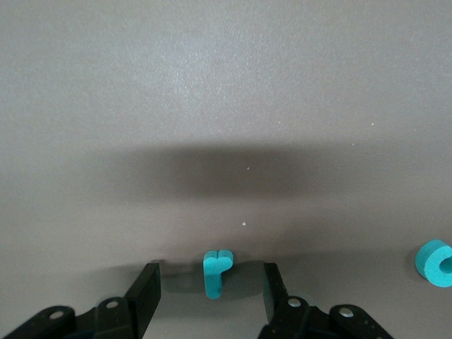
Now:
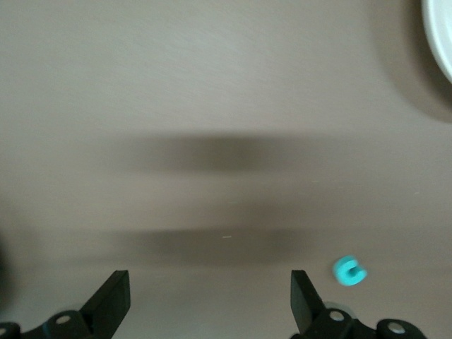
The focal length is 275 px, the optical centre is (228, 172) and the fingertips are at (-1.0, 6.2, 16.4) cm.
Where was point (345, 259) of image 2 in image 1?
[430, 247]
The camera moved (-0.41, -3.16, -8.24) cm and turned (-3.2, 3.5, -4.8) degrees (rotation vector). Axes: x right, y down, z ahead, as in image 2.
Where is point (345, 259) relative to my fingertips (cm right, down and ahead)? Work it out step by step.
Same point in image 1: (430, 247)
Lens distortion: small
With the camera's turn undone = (430, 247) rotated by (3.2, -3.5, 4.8) degrees = (397, 243)
Parallax in x = 397 − 345 = 52 px
Pixels from centre = 397 − 228 = 169 px
Depth = (focal length × move right − pixels from centre × move ahead) ÷ parallax = (275 × (-0.41) − 169 × (-8.24)) ÷ 52 = (-112.75 − (-1392.56)) ÷ 52 = 1279.81 ÷ 52 = 24.6 cm
Right of the camera ≈ 10.6 cm
Down from the camera ≈ 7.9 cm
Offset = (right, down, depth) − fingertips = (10.6, 7.9, 24.6) − (-1.0, 6.2, 16.4) = (11.6, 1.7, 8.2) cm
Between the fingers? no
